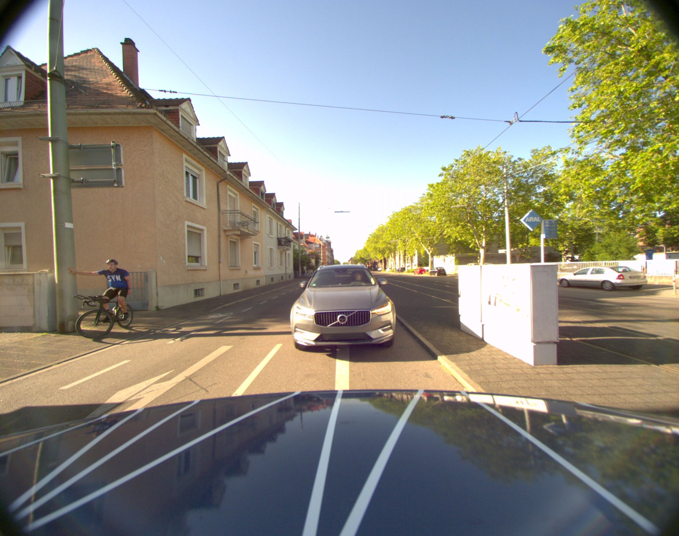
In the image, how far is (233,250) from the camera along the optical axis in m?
16.2

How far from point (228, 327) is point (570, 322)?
31.3 ft

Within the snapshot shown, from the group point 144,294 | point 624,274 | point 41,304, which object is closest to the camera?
point 41,304

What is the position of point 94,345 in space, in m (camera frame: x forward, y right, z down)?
(5.60, -5.78, 1.75)

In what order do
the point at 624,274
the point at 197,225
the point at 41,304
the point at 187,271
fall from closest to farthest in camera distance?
the point at 41,304 < the point at 187,271 < the point at 197,225 < the point at 624,274

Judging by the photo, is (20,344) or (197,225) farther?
(197,225)

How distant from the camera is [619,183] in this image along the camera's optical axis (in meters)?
12.4

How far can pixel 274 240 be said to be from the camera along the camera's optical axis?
2534cm

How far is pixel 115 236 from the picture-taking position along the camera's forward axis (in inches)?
362

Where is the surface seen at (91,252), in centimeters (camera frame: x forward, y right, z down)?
(924, -966, -69)

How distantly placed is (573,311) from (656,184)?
13.2 m

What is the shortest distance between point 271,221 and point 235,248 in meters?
9.22

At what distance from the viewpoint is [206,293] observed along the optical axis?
12.5m

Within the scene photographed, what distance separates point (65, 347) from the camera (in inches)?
213

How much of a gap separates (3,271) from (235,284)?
29.9ft

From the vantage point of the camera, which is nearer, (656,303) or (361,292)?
(361,292)

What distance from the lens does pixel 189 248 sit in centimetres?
1162

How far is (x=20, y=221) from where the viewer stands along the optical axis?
9221mm

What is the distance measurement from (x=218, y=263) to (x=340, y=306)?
1206 centimetres

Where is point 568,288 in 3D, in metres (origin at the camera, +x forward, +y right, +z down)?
(16.22, 15.51, 1.19)

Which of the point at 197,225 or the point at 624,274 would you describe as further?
the point at 624,274

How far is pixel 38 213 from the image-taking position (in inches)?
362

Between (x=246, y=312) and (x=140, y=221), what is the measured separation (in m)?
5.32
